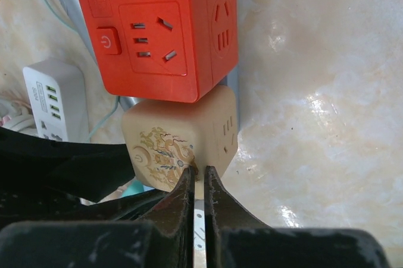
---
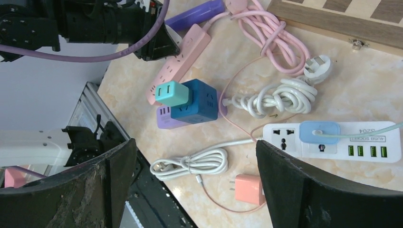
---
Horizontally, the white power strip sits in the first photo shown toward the left.
